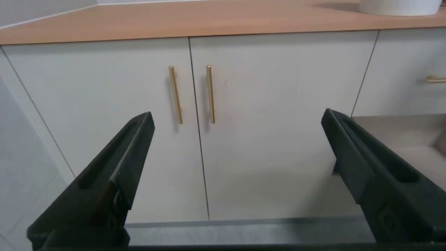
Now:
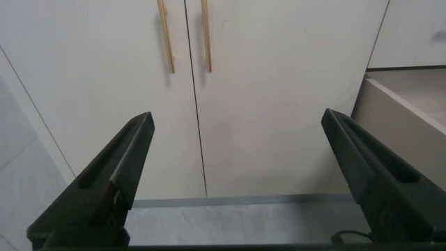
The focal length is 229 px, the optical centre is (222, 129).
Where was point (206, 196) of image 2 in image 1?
[208, 219]
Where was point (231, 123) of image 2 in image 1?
[231, 159]
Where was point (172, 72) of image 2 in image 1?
[180, 122]
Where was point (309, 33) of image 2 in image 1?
[300, 89]
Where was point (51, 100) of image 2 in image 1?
[72, 142]
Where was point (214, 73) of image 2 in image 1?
[217, 122]
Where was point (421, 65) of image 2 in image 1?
[400, 113]
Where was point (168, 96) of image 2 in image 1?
[176, 139]
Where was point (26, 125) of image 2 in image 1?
[49, 163]
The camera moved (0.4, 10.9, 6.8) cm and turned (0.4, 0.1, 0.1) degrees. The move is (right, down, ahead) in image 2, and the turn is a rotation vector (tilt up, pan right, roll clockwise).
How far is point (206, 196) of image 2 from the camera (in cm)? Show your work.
In image 1: (208, 219)
Lens distortion: small
Without the rotation = (208, 219) rotated by (-0.4, -0.1, -0.1) degrees = (208, 221)
Parallax in y = 221 - 196 = 25 px
Pixels from centre = 221 - 129 = 92 px
Depth = (focal length * move down - pixels from centre * move ahead) / parallax = (229 * 10.9 - 92 * 6.8) / 25 = (2496.1 - 625.6) / 25 = 1870.5 / 25 = 74.8 cm
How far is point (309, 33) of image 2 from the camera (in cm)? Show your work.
In image 1: (300, 89)
Lens distortion: small
Without the rotation = (300, 89) rotated by (-0.4, -0.1, -0.1) degrees = (299, 91)
Parallax in y = 91 - 33 = 58 px
Pixels from centre = 91 - 129 = -38 px
Depth = (focal length * move down - pixels from centre * move ahead) / parallax = (229 * 10.9 - (-38) * 6.8) / 58 = (2496.1 - (-258.4)) / 58 = 2754.5 / 58 = 47.5 cm
